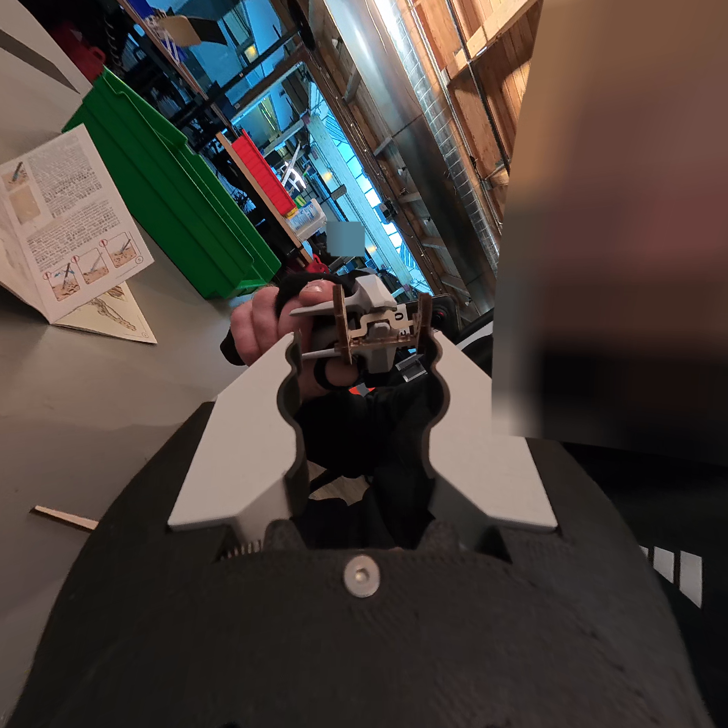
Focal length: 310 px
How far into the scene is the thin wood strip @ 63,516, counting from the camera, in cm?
16.1 cm from the camera.
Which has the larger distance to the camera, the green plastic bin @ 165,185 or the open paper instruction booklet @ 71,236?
The green plastic bin is further away.
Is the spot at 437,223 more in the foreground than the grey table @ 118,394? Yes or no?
No.
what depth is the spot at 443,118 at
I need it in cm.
Around 330.3 cm.
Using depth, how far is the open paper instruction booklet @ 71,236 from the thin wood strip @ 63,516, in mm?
209 mm or so.
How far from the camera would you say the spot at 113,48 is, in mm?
About 2133 mm from the camera.
